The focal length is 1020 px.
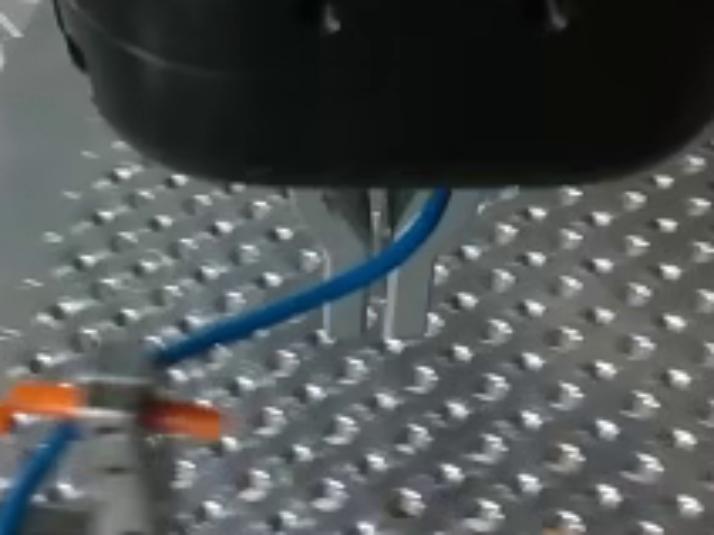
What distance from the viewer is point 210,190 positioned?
1.123 ft

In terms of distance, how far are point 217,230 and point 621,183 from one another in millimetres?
135

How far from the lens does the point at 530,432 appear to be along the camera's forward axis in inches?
11.14

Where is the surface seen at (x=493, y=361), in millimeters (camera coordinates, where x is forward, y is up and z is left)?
(297, -27, -39)

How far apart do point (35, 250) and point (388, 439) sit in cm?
13.2

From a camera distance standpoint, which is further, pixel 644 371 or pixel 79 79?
pixel 79 79

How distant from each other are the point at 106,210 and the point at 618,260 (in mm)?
166

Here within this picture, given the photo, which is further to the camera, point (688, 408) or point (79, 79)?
point (79, 79)

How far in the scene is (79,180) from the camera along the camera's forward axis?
1.134 ft

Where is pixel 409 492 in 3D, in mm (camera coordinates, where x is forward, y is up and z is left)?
(270, -59, -14)

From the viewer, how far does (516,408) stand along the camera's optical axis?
287 mm

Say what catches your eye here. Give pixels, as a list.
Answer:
- blue cable (281, 314)
- orange clip (28, 405)

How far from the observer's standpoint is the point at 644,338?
0.30 metres

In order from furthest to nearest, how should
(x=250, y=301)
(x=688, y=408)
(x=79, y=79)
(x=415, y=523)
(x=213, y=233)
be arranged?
(x=79, y=79), (x=213, y=233), (x=250, y=301), (x=688, y=408), (x=415, y=523)

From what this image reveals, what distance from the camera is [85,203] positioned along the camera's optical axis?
0.34 metres

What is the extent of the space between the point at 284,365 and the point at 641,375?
101 millimetres

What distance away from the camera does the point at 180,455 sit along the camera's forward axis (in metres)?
0.28

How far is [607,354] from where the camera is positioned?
299 millimetres
